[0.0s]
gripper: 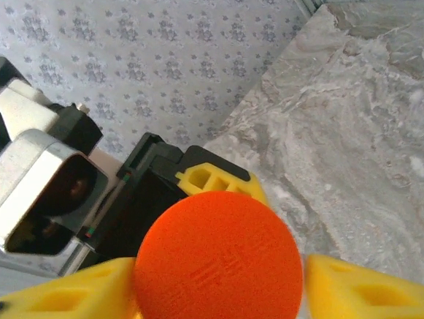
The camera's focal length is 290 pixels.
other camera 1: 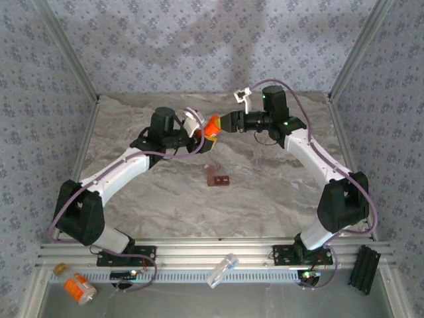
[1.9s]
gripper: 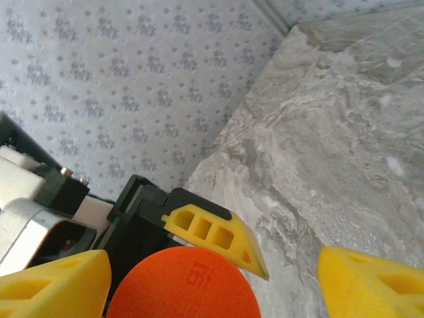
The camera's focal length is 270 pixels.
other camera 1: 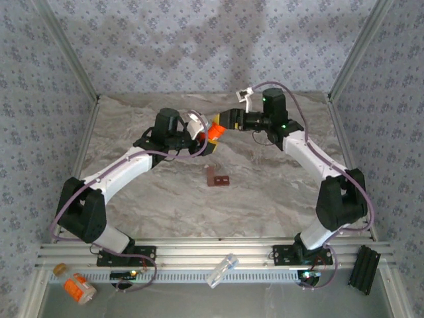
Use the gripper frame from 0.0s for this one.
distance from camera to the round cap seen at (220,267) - 8.0cm
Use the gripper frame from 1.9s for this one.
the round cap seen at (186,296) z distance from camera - 8.2cm
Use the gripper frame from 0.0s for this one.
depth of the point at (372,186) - 36.4cm
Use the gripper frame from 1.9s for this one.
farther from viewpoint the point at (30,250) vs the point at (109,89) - the point at (109,89)
